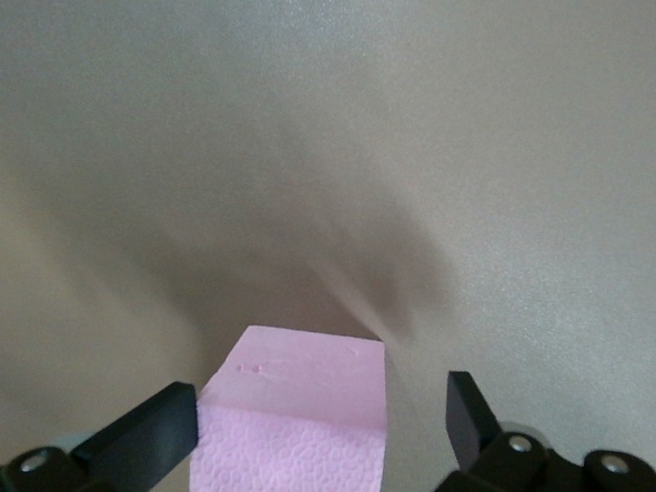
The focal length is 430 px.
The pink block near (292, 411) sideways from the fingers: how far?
left: 0.7cm
